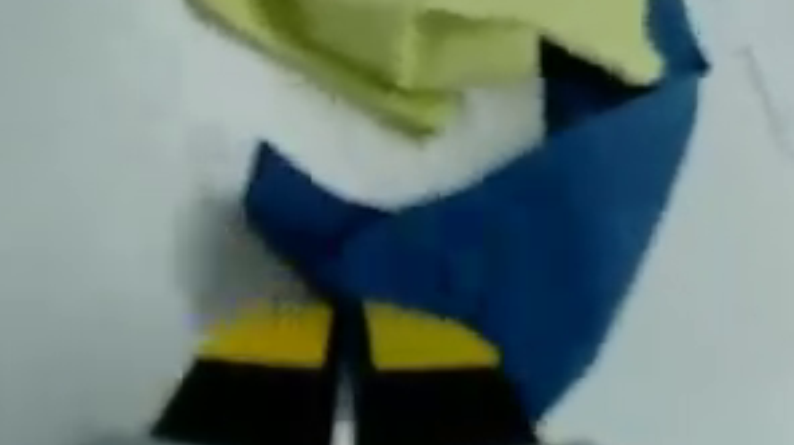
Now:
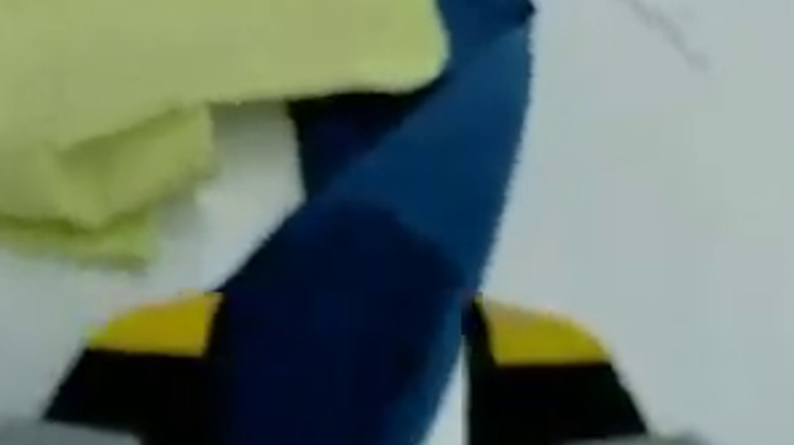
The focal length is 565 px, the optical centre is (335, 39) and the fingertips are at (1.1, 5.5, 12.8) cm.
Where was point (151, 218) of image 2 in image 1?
[448, 99]
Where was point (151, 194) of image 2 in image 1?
[467, 76]
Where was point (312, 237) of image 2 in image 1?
[548, 168]
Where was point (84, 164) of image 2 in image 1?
[424, 32]
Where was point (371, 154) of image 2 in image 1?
[596, 120]
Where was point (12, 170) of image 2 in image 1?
[373, 9]
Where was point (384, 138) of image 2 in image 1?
[606, 112]
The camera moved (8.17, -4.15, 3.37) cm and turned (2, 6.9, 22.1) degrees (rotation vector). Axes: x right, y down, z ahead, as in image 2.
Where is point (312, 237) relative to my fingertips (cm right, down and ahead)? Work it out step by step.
Same point in image 1: (548, 168)
Lens distortion: too large to triangulate
Depth ≈ 16.8 cm
Right of the camera ≈ -0.7 cm
Down from the camera ≈ 6.1 cm
From the fingertips = (right, down, depth) - fingertips = (-0.7, 6.1, 16.8) - (1.1, 5.5, 12.8) = (-1.8, 0.6, 4.0) cm
Would closing now pinch that exact spot? no
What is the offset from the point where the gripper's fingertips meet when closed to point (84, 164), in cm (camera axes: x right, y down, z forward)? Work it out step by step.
Same point in image 1: (424, 32)
Lens distortion: too large to triangulate
Depth ≈ 15.3 cm
Right of the camera ≈ -7.4 cm
Down from the camera ≈ 3.7 cm
From the fingertips = (right, down, depth) - fingertips = (-7.4, 3.7, 15.3) - (1.1, 5.5, 12.8) = (-8.5, -1.8, 2.5) cm
Would closing now pinch that exact spot? no
